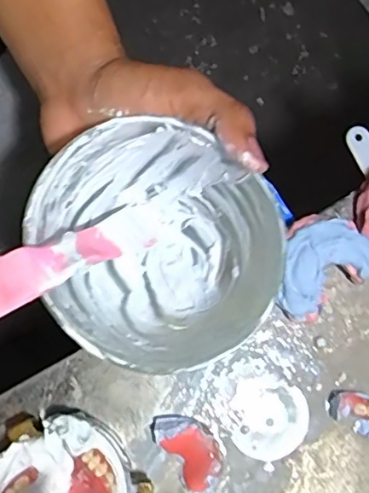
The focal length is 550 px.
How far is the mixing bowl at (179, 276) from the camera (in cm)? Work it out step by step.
Opposite edges: (23, 244), (286, 244)
True size ≈ 15.2 cm
Size in the image = 286 - 23 = 263 px
Distance from the camera = focal length · true size / size in the image = 550 · 15.2 / 263 = 31.8 cm
